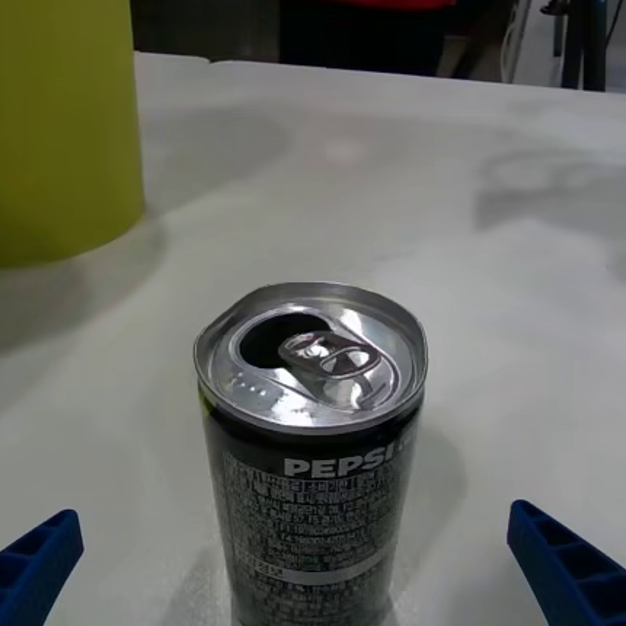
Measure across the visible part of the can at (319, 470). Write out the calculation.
Physical size ≈ 4.7 cm
Endpoints: (211, 470), (409, 470)
Size in the image = 409 - 211 = 198 px
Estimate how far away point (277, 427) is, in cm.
11.2
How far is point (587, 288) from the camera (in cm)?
33.9
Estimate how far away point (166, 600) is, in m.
0.19
